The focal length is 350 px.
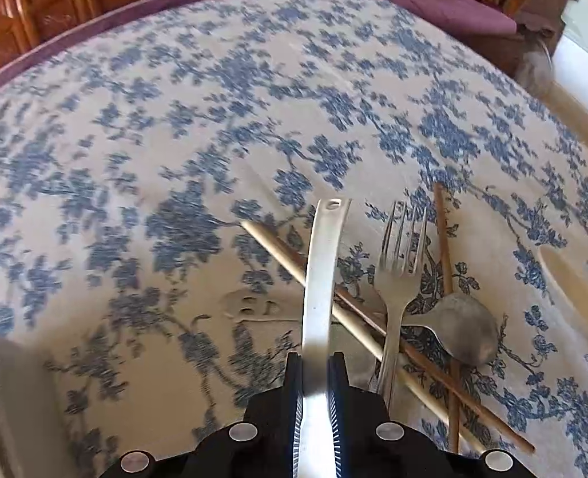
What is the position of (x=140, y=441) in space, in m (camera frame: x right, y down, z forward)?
(-0.082, 0.102, 0.148)

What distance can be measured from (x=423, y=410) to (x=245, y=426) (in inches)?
4.75

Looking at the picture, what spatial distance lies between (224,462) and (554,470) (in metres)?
0.20

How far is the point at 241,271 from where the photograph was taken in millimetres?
203

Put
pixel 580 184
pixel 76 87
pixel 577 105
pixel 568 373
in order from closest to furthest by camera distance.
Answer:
pixel 568 373
pixel 580 184
pixel 76 87
pixel 577 105

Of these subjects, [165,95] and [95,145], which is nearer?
[95,145]

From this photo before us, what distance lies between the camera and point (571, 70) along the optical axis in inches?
45.10

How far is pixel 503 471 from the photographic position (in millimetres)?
51

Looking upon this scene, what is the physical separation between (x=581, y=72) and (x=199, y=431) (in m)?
1.91

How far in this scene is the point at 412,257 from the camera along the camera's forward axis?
0.682 feet

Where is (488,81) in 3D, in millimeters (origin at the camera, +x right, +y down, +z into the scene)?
(230, -200, 351)

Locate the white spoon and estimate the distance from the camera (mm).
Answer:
(322,281), 123 mm

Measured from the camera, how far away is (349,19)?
16.77 inches

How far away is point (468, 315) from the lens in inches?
6.93

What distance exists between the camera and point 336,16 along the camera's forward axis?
43.0 centimetres

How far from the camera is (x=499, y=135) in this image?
28.7cm

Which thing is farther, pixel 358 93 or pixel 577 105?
pixel 577 105

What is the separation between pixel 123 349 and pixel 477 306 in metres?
0.21
